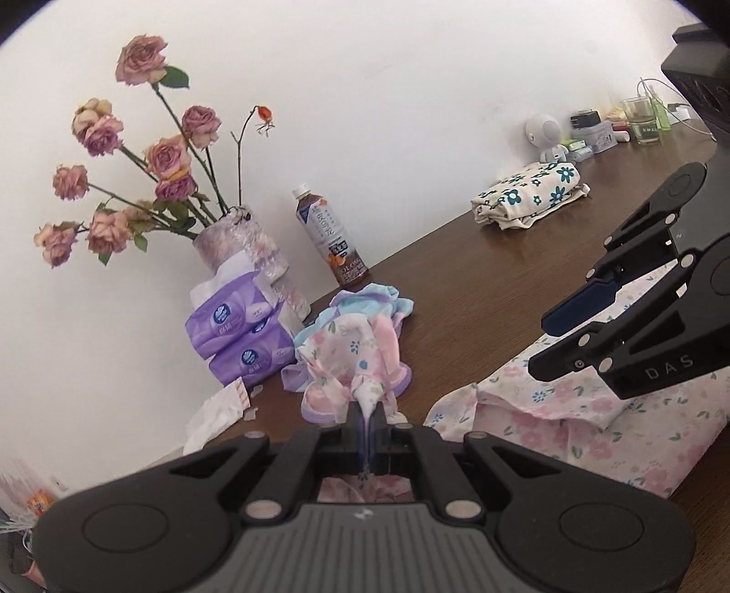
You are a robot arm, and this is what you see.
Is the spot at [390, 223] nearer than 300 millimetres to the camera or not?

no

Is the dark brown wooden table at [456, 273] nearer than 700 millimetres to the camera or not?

yes

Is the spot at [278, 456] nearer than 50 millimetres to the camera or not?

no

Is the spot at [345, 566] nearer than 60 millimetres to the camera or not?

yes

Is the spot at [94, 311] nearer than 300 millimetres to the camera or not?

no

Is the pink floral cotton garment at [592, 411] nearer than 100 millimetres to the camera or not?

no

